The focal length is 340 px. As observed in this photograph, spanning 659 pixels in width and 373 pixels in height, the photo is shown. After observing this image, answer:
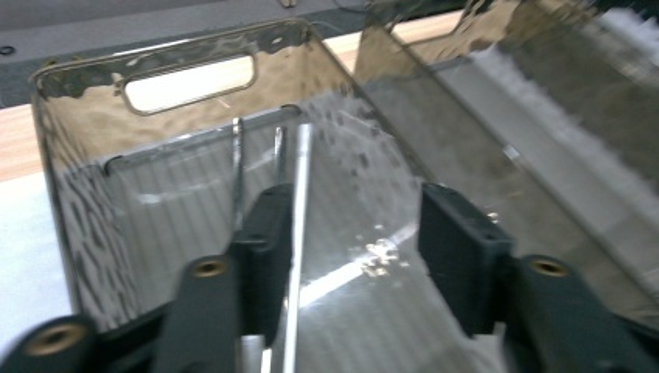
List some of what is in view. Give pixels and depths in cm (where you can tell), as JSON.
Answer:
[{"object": "bin", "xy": [78, 140], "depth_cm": 19.6}, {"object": "thin metal rod", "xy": [300, 193]}]

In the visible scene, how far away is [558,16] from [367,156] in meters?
0.243

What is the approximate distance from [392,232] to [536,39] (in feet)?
0.736

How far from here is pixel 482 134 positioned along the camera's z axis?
18.9 cm

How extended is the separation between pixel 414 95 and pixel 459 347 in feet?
0.522

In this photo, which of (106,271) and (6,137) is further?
(6,137)

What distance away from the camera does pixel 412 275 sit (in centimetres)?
21.0

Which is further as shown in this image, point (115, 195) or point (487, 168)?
point (115, 195)

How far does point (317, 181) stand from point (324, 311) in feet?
0.295

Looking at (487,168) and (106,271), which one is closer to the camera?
(106,271)

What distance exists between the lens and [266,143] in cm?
25.5

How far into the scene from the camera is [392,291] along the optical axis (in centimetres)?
20.4

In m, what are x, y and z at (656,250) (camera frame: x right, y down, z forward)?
(0.242, 0.047, 0.248)

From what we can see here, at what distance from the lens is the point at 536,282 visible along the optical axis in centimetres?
6.0

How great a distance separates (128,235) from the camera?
0.202 m

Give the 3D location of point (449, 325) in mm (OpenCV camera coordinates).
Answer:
(71, 81, 197)

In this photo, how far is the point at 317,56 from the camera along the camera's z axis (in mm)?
219

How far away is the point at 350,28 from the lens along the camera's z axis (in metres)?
1.570
